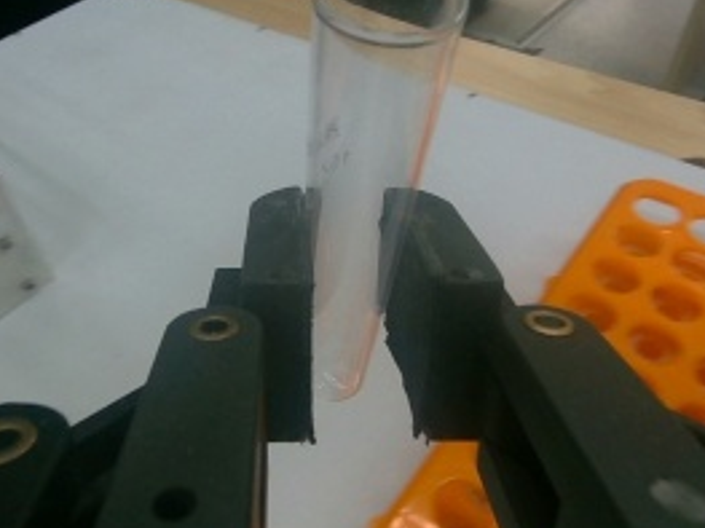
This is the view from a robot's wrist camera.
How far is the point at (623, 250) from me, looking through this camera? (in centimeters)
24.6cm.

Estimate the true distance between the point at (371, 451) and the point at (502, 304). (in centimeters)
It comes to 17.5cm.

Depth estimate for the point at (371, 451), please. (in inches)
9.4in from the camera.

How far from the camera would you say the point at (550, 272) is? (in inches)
About 11.8in.

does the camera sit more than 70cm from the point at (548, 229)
No.

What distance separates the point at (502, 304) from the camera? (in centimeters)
The depth is 8.1cm.

